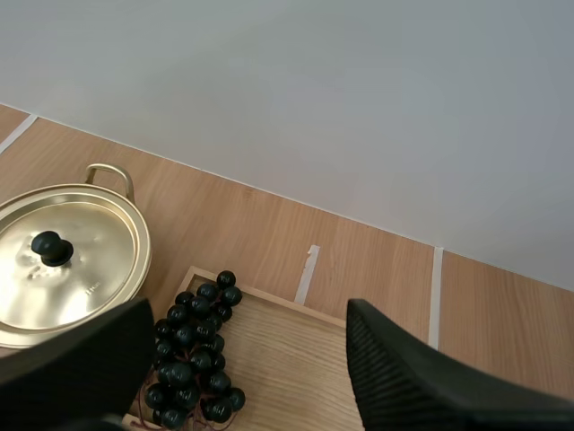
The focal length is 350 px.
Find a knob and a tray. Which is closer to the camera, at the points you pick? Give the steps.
Knob: at (55, 250), depth: about 30.8 cm
Tray: at (283, 352), depth: about 37.0 cm
Compare the depths: 30.8 < 37.0
Closer to the camera: knob
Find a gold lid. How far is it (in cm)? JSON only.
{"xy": [76, 247], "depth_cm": 33.2}
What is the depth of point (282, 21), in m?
0.294
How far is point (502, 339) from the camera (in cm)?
41.8
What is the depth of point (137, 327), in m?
0.105
